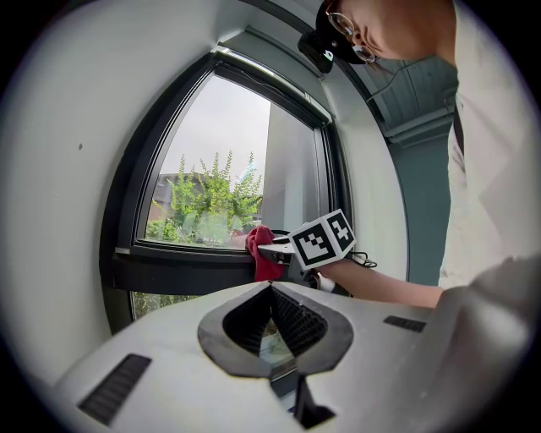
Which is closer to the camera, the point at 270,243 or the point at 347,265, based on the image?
the point at 347,265

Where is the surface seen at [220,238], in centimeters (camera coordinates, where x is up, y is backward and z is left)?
(-6.6, -37.8, 15.0)

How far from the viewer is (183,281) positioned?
21.6cm

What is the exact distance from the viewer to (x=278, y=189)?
0.550 meters

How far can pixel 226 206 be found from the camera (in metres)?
0.405

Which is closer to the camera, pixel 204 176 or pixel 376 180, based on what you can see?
pixel 204 176

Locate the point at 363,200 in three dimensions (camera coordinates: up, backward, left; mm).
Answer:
(75, -492, -427)

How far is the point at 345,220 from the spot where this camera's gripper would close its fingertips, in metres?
0.150

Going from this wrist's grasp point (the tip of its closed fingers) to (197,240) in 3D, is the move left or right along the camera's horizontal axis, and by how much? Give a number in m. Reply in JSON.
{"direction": "left", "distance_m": 0.213}

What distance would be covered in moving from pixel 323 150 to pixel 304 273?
0.669 m

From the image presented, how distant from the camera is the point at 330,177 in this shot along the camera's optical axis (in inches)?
22.79

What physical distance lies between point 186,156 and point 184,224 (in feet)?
0.692

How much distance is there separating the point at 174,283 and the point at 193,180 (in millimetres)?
285

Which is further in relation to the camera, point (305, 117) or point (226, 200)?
point (305, 117)

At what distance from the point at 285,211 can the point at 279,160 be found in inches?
9.37

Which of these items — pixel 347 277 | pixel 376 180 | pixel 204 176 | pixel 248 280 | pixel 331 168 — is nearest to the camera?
pixel 347 277

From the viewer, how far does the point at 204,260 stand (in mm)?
231

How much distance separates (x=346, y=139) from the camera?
0.579 metres

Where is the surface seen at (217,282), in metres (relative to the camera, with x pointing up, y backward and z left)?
(-0.143, -0.254, 0.113)

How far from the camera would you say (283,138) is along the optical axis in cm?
58.7

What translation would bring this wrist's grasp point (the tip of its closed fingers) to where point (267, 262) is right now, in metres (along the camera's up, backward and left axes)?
(-0.049, -0.171, 0.011)

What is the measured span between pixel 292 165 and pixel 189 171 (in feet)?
1.521

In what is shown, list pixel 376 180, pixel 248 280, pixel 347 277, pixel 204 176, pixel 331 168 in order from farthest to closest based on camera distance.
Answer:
pixel 331 168 > pixel 376 180 > pixel 204 176 > pixel 248 280 > pixel 347 277

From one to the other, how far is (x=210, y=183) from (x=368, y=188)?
2.105 feet

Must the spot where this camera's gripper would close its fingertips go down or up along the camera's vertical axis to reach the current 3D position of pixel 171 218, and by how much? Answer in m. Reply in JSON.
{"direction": "up", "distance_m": 0.051}

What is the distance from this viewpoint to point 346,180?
551mm

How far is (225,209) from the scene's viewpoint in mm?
402
